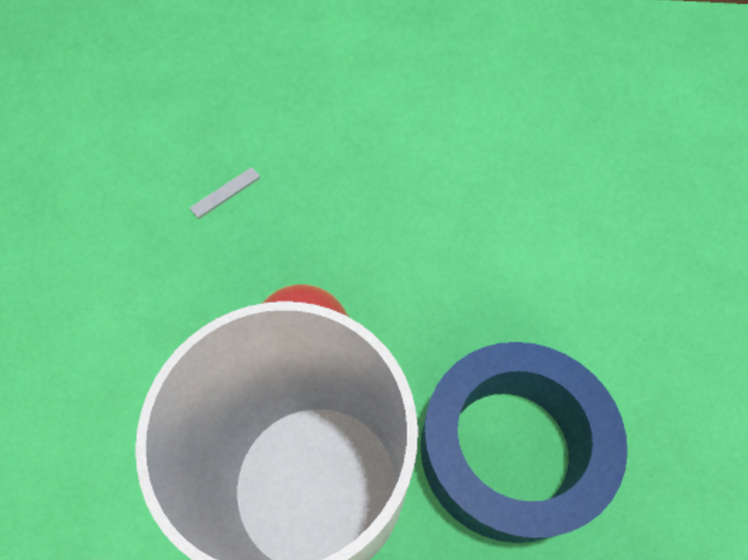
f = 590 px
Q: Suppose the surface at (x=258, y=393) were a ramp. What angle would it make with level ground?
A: 89°
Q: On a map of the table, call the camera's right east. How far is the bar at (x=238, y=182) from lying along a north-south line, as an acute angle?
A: 52°
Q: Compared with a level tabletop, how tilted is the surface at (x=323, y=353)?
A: 90°
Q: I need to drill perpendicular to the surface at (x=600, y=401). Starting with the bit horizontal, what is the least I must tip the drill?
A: 90°
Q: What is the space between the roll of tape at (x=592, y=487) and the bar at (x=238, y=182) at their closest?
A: 23 centimeters
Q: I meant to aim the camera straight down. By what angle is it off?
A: 28°
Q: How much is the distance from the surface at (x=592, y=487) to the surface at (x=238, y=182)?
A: 34 centimeters
